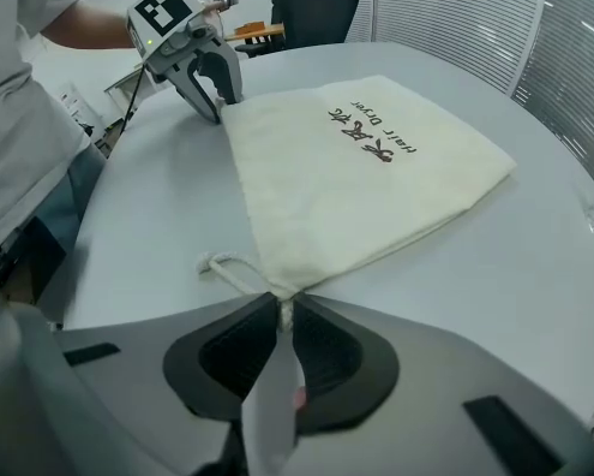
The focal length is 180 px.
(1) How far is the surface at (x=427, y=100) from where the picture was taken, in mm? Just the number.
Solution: 207
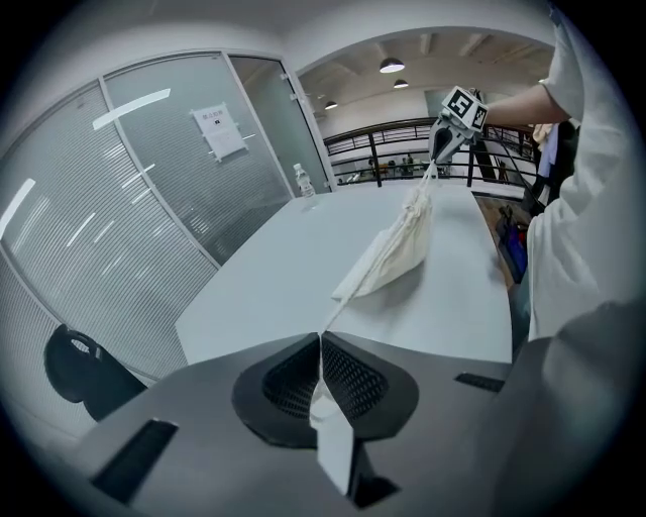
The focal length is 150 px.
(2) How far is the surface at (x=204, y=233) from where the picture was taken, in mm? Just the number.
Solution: 984
